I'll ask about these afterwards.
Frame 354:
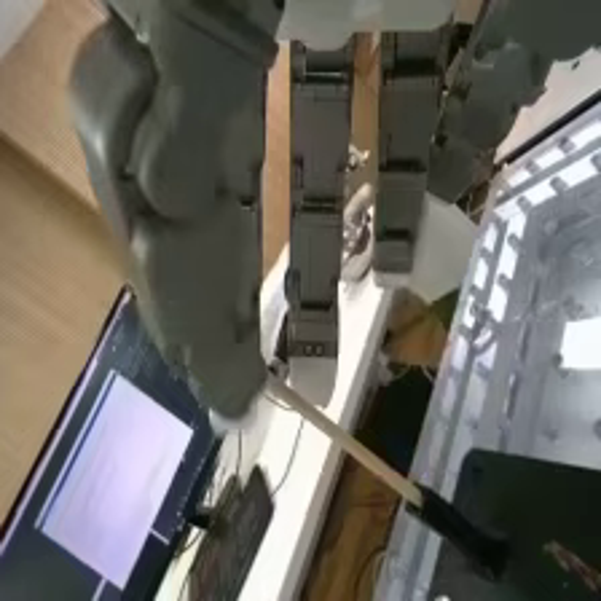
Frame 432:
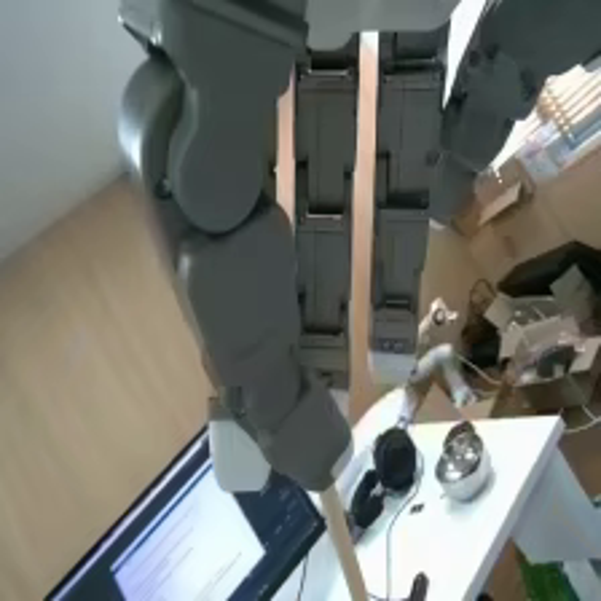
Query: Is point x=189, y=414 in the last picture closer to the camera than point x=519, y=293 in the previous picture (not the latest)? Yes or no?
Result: no
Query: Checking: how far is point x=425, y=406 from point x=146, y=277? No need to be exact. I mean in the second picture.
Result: 197 cm
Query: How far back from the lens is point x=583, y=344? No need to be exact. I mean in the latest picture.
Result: 187 cm
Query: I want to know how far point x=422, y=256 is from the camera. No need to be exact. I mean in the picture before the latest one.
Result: 66 cm
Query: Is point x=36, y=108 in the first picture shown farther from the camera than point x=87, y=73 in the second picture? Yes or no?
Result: yes
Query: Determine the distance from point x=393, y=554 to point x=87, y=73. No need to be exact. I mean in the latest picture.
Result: 204 cm
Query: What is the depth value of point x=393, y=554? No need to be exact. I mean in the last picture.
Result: 77 cm
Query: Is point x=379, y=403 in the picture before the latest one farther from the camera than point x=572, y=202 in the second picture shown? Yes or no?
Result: no
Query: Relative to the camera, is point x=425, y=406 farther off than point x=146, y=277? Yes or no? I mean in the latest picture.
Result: no
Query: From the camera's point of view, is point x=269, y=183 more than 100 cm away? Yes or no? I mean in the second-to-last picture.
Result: yes
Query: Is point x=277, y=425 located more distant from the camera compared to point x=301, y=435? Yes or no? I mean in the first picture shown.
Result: yes
